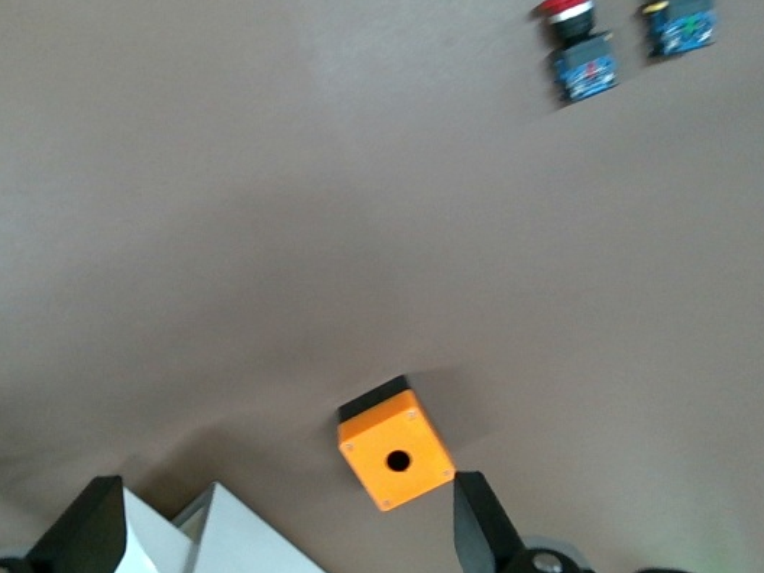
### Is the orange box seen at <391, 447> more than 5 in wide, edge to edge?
no

